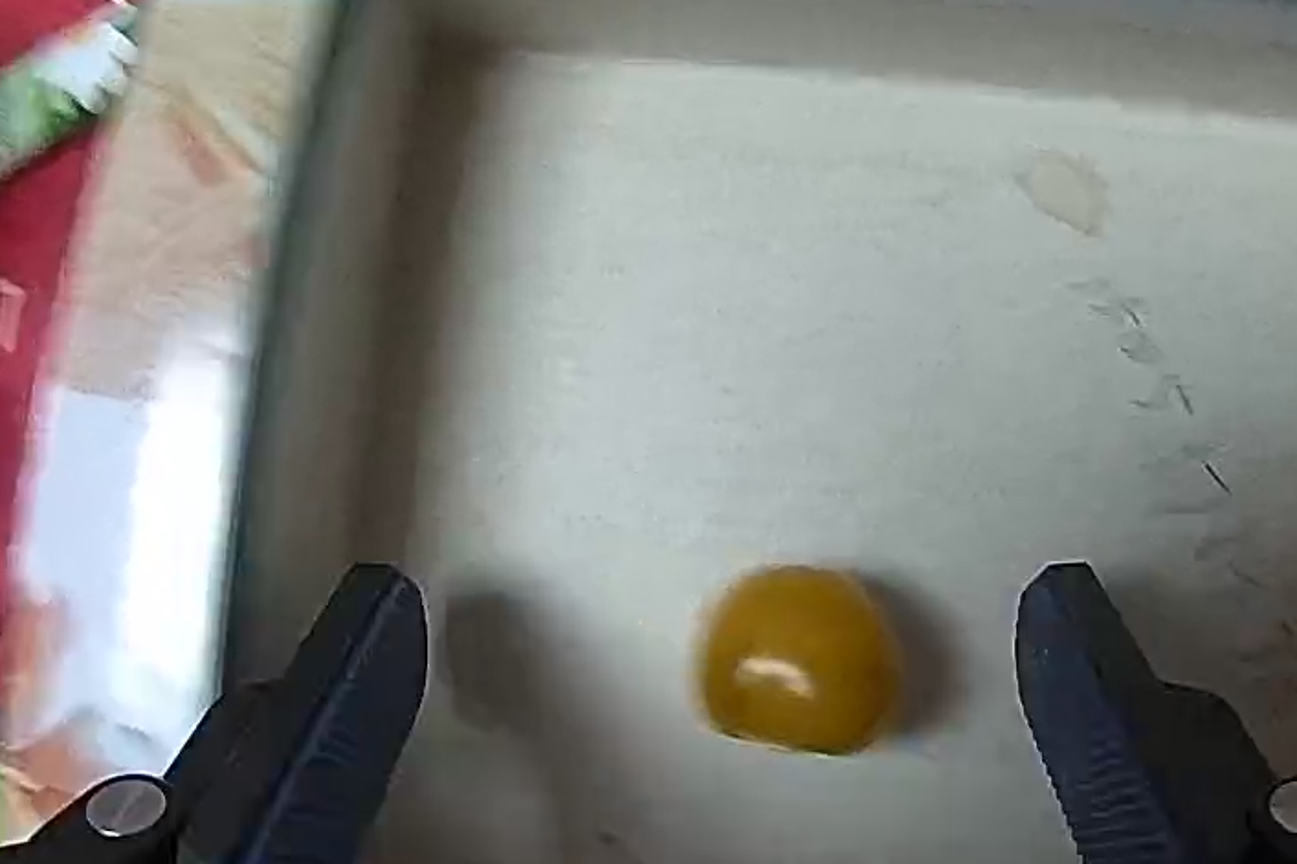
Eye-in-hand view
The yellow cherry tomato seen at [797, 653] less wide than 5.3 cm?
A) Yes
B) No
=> A
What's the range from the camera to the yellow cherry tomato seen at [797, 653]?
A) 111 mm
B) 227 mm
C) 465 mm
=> A
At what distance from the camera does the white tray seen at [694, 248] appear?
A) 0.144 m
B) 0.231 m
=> A
